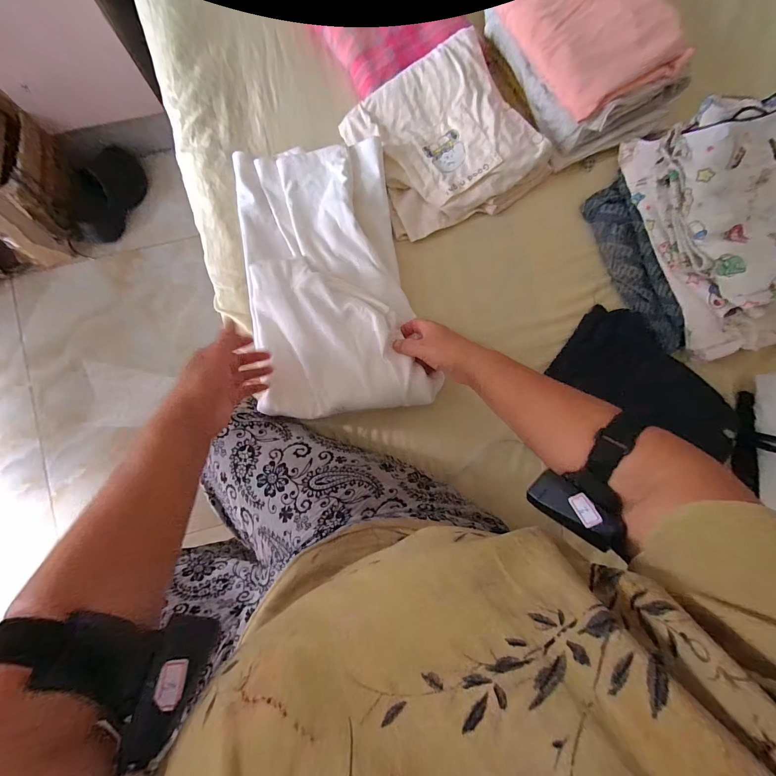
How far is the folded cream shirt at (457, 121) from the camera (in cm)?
53.6
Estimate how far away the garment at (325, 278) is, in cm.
48.8
